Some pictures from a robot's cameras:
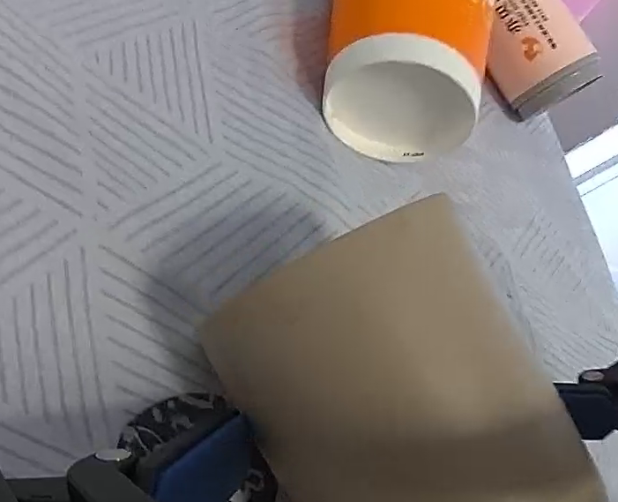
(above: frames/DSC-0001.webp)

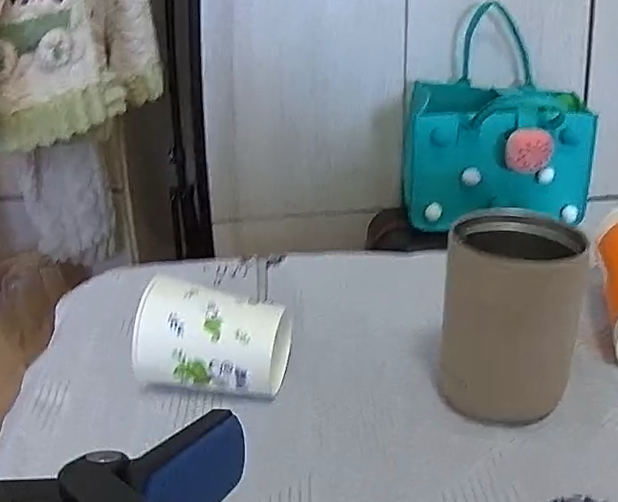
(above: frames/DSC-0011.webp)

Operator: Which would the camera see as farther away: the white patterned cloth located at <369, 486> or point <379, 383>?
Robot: Point <379, 383>.
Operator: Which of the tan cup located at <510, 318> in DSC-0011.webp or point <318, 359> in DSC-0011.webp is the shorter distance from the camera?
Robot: The tan cup located at <510, 318> in DSC-0011.webp.
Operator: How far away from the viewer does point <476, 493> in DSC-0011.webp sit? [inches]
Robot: 11.6 inches.
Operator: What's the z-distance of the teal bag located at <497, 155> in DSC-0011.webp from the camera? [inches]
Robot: 36.8 inches.
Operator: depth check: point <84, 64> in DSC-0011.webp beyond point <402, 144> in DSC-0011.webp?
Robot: No.
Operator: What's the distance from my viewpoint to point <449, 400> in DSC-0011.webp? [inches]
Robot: 14.0 inches.
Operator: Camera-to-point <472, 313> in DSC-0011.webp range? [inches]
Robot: 12.7 inches.
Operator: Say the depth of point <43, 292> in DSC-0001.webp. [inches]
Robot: 6.1 inches.
